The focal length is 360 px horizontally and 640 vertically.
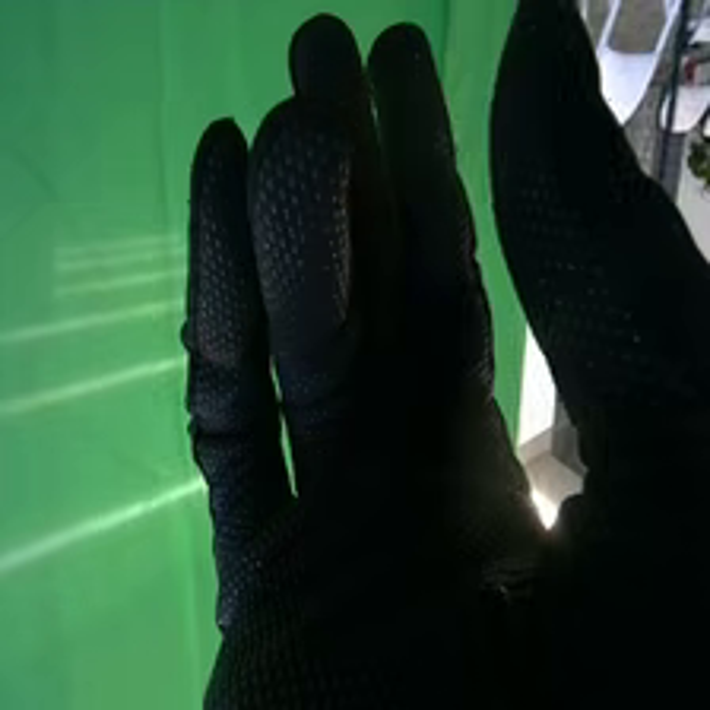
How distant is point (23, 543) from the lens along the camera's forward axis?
60.0 centimetres

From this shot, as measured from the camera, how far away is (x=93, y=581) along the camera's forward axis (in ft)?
2.17

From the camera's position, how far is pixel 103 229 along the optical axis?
61.8 cm

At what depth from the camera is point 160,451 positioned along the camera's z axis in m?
0.70

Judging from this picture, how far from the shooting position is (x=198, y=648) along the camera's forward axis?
30.92 inches

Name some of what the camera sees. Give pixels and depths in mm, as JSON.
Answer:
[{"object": "green curtain", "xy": [96, 397], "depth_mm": 637}]

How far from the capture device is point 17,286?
0.56m

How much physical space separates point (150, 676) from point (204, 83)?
2.219 ft

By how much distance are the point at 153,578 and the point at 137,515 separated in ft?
0.27

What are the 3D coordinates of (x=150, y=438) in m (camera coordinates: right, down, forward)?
(-0.402, 0.095, 0.688)

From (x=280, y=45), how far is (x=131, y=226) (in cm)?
34.8

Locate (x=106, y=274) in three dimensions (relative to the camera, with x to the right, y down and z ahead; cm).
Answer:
(-44.5, -7.7, 62.7)

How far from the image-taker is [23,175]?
55.5 cm

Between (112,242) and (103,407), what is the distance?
0.553 ft

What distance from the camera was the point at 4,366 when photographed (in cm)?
56.4

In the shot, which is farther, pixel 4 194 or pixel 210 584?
pixel 210 584

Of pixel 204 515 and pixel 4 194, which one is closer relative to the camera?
pixel 4 194
